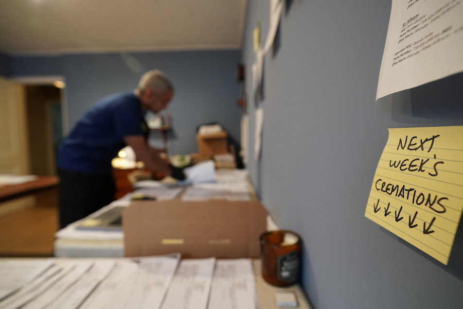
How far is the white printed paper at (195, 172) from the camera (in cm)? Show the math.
Opposite edges: (179, 181), (216, 178)
Real span ≈ 25.5 cm
Span in pixels = √((216 − 179)² + (181 − 178)²) = 37 px
Focal length ≈ 230 px
Distance from the camera = focal length × real span / span in pixels = 230 × 25.5 / 37 = 158.5 cm
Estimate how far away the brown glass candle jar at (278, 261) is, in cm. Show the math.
Opposite edges: (280, 230), (280, 286)
Real span ≈ 12.7 cm
Span in pixels = 286 − 230 = 56 px
Distance from the camera = focal length × real span / span in pixels = 230 × 12.7 / 56 = 52.2 cm
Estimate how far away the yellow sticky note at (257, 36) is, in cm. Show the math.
Opposite edges: (257, 23), (256, 52)
Real span ≈ 14.3 cm
Span in pixels = √((257 − 256)² + (52 − 23)²) = 29 px
Distance from the camera = focal length × real span / span in pixels = 230 × 14.3 / 29 = 113.4 cm
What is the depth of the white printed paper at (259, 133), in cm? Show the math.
Opposite edges: (259, 107), (258, 159)
Real span ≈ 26.3 cm
Span in pixels = √((259 − 258)² + (159 − 107)²) = 52 px
Distance from the camera = focal length × real span / span in pixels = 230 × 26.3 / 52 = 116.3 cm
